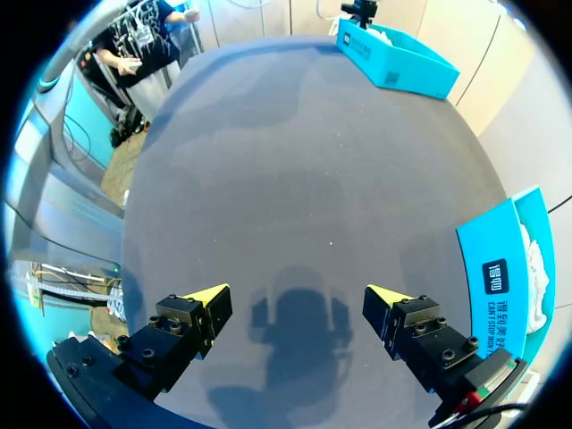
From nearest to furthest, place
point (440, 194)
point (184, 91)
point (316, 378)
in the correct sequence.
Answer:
point (316, 378) → point (440, 194) → point (184, 91)

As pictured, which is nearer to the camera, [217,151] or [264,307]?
[264,307]

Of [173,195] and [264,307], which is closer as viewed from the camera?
[264,307]

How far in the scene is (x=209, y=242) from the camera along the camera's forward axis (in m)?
0.26

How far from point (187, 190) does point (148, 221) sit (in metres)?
0.10

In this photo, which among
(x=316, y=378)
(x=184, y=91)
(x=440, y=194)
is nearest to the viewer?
(x=316, y=378)

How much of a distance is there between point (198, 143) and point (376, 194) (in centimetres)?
34.9

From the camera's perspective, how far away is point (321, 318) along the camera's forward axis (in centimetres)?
22.2

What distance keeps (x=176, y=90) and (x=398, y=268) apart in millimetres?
770

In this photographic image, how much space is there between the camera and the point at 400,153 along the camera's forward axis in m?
0.31

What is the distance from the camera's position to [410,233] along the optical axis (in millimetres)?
257

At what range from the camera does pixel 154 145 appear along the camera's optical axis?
1.086 ft

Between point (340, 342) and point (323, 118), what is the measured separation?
38.9 centimetres

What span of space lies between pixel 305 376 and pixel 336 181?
0.970 feet

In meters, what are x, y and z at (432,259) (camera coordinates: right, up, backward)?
(0.215, -0.064, -0.243)

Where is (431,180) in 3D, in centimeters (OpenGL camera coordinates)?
(25.3, 7.4, -28.9)

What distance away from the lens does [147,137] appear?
34.5 cm

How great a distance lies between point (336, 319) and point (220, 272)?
17.2 centimetres

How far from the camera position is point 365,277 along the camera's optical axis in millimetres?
238

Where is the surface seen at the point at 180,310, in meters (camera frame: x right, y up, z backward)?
(-0.050, -0.039, -0.061)

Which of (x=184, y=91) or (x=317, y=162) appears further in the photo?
(x=184, y=91)

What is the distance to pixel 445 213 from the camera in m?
0.27

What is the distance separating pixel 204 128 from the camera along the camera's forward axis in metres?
0.34
